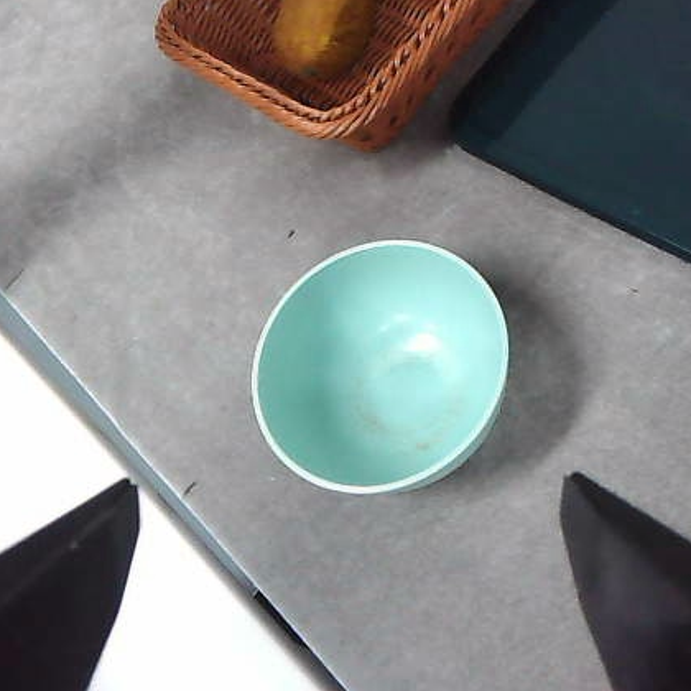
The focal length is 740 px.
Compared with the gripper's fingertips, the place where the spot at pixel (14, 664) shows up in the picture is lower.
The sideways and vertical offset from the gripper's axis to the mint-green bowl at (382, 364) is 1.6 centimetres right and 8.6 centimetres down.
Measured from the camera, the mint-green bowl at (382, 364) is 38.0 centimetres away.
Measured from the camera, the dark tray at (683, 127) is 37.6 centimetres away.
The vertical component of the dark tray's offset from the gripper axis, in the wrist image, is 2.8 centimetres up.
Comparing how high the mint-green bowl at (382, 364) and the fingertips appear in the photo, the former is higher.
